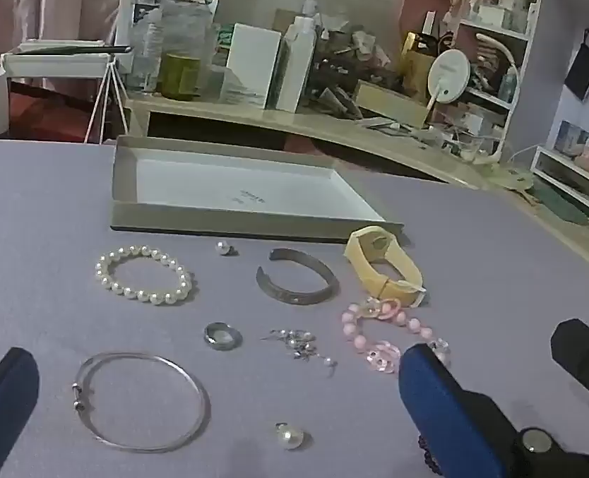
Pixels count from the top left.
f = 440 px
<question>please estimate depth for the spot at pixel (491, 272)
Use inches.</question>
<answer>18.7</answer>
<question>please estimate depth for the spot at pixel (104, 39)
Use inches.</question>
<answer>39.4</answer>
<question>please estimate depth for the spot at pixel (499, 79)
Use inches.</question>
<answer>42.7</answer>
